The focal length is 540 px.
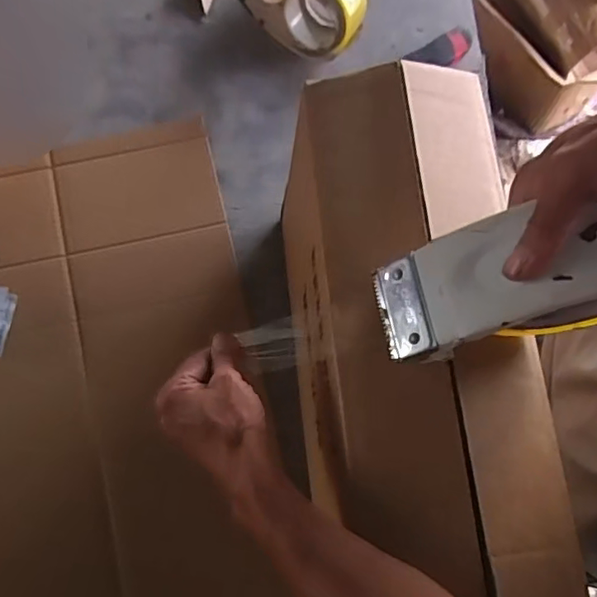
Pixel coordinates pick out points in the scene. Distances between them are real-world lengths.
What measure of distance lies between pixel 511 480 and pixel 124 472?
0.425m

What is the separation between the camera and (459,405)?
1.218 ft

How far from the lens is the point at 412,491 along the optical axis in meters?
0.344

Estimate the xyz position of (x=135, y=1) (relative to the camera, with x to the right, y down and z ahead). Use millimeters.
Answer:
(-226, -396, 792)

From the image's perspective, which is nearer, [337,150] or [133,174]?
[337,150]

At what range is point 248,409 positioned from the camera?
37.7 cm

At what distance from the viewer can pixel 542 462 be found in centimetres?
37.4

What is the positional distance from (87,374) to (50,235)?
0.174 metres

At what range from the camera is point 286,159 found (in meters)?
0.710

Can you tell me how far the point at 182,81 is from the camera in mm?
752

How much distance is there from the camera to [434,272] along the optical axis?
1.137 ft

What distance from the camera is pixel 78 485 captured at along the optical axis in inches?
22.75

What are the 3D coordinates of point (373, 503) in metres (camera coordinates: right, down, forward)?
(0.050, 0.138, 0.347)

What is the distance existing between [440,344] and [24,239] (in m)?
0.524

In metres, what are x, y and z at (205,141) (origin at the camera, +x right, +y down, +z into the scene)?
(-0.120, -0.192, 0.712)

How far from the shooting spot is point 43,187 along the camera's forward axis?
672 mm

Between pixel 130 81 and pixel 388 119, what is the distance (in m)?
0.432

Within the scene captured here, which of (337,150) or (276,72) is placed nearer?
(337,150)

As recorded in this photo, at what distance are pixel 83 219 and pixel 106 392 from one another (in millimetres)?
211

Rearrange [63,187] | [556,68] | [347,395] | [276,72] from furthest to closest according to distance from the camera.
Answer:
[556,68] → [276,72] → [63,187] → [347,395]

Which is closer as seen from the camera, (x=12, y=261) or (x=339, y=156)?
(x=339, y=156)

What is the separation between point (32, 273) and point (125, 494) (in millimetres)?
282

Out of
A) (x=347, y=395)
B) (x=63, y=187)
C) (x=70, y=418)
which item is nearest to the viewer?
(x=347, y=395)
